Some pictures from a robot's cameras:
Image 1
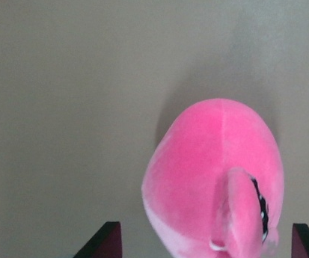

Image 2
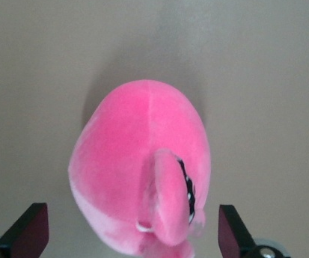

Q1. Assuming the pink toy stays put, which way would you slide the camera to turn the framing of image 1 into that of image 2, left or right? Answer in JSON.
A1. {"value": "right"}

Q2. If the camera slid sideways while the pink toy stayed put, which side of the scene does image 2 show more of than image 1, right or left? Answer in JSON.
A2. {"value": "right"}

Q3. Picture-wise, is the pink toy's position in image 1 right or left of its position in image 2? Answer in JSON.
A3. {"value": "right"}

